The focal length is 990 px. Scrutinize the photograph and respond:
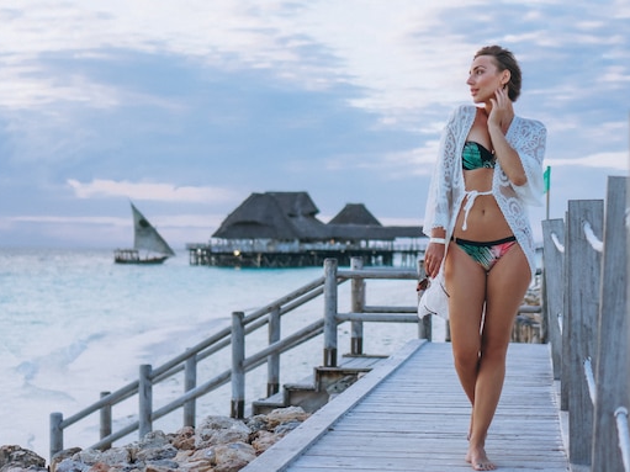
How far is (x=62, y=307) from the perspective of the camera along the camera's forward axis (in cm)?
5738

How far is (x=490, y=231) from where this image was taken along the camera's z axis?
12.7 feet

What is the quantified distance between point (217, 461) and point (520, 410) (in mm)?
1809

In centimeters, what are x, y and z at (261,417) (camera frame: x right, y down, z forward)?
(-46, 159, 869)

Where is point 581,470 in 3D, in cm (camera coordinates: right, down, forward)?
(98, 87, 364)

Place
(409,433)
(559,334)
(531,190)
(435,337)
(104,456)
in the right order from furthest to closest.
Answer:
(435,337) → (104,456) → (559,334) → (409,433) → (531,190)

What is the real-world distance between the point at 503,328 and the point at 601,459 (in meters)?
1.50

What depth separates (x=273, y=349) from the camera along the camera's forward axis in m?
9.46

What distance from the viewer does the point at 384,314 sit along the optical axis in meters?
9.62

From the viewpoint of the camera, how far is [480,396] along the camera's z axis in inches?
158

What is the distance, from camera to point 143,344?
3794 cm

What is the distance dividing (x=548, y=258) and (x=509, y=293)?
8.69ft

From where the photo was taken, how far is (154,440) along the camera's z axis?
8.59 metres

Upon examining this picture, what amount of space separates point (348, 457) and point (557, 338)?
8.46 ft

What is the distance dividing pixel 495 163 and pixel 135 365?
28061 mm

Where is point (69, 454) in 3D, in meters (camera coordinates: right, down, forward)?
(-2.29, 2.04, 9.32)

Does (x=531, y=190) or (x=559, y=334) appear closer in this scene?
(x=531, y=190)

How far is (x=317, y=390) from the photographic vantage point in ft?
31.7

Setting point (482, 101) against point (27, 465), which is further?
point (27, 465)

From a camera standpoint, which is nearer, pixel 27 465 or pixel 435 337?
pixel 27 465

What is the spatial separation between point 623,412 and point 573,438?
1.42 m

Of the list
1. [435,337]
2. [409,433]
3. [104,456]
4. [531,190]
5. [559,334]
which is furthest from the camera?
[435,337]

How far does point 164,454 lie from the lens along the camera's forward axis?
755cm
